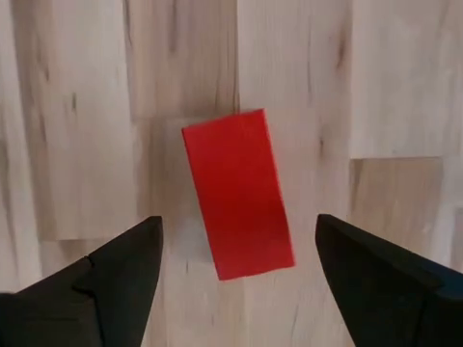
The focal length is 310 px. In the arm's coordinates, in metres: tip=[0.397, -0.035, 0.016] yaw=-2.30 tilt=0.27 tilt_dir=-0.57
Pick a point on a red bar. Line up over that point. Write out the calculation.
Red bar: pixel (237, 194)
Where the gripper would land: (243, 224)
Offset right in the image ≈ -0.002 m
Offset up in the image ≈ 0.011 m
Image right, in the arm's axes = (cos(yaw), sin(yaw)) = (cos(-2.30), sin(-2.30)) = (-0.666, -0.746)
Image up, in the arm's axes = (-sin(yaw), cos(yaw)) = (0.746, -0.666)
Move = offset right × image right + offset up × image up = -0.002 × (-0.666, -0.746) + 0.011 × (0.746, -0.666) = (0.010, -0.006) m
New position = tip + move = (0.397, -0.035) + (0.010, -0.006) = (0.407, -0.041) m
Distance to move = √(0.010² + (-0.006)²) = 0.012 m
Lined up to begin with (within 0.02 m)? 0.012 < 0.02, so yes
